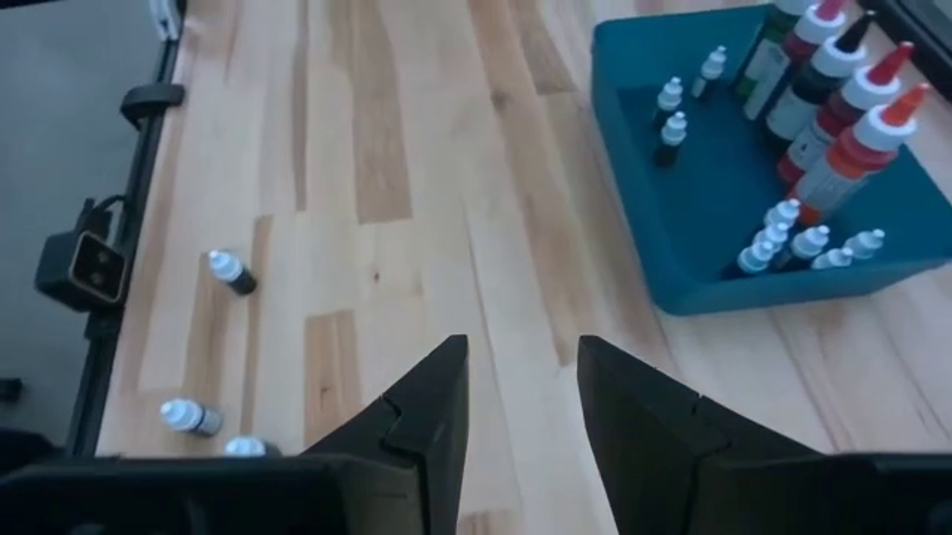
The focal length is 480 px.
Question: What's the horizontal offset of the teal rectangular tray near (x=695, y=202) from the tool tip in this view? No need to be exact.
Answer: 168 millimetres right, approximately.

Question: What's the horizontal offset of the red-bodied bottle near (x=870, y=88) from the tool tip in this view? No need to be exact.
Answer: 246 millimetres right, approximately.

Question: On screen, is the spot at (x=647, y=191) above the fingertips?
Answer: Yes.

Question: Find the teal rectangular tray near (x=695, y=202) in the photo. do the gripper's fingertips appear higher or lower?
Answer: In the photo, the gripper's fingertips appear lower than the teal rectangular tray near (x=695, y=202).

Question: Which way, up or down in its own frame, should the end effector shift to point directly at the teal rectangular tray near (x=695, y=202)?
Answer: The gripper should go down.

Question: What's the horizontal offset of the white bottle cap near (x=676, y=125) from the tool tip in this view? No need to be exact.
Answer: 145 millimetres right, approximately.

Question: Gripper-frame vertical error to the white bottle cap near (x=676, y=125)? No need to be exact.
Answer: It's 30 millimetres up.

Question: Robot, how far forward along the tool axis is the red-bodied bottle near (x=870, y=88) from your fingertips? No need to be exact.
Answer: 239 millimetres in the pointing direction.

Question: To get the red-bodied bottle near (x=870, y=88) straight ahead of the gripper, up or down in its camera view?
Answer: Should be up.

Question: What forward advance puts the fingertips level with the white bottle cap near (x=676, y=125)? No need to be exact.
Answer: Roughly 298 millimetres ahead of the tips.

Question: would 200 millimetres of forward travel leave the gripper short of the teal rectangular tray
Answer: Yes

